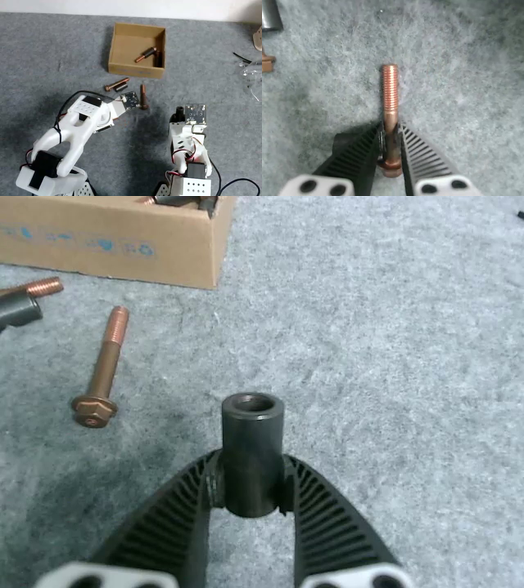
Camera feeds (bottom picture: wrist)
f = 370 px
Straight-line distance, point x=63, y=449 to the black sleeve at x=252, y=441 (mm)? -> 113
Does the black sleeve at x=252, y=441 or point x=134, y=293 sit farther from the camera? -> point x=134, y=293
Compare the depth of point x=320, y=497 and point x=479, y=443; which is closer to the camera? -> point x=320, y=497
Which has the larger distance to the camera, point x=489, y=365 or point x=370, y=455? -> point x=489, y=365
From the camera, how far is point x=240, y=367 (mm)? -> 204
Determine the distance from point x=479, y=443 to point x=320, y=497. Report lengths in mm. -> 127
